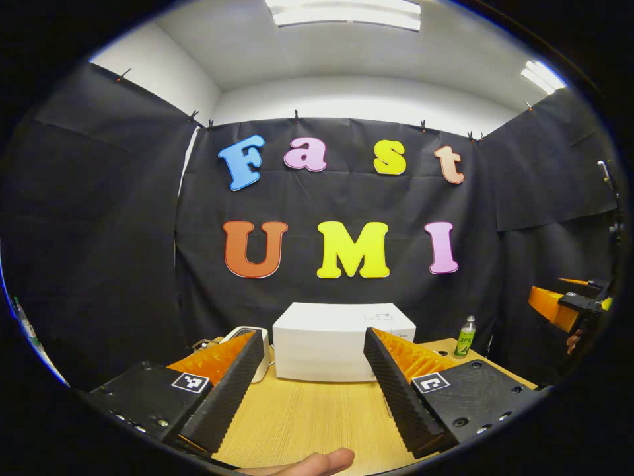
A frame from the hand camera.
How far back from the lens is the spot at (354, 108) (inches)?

42.5

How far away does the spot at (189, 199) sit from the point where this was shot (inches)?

36.8

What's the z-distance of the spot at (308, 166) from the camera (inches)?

39.3

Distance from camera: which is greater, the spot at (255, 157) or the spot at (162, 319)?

spot at (255, 157)

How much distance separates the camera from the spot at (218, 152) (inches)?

39.2

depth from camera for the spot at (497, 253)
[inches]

33.9

